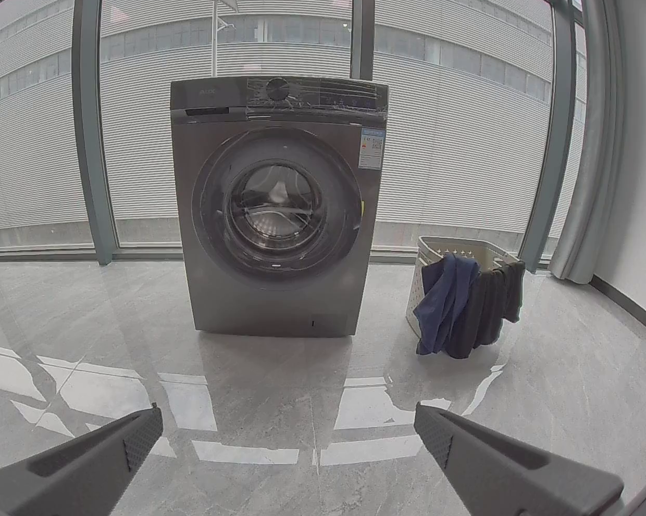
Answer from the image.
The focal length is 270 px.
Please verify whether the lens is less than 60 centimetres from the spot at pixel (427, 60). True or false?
False
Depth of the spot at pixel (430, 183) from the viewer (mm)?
1630 millimetres
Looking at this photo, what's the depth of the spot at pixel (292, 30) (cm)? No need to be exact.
116 centimetres
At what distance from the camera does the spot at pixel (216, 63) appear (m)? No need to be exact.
1.16 metres
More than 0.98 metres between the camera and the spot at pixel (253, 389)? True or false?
False
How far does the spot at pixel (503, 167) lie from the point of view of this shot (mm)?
1653 millimetres
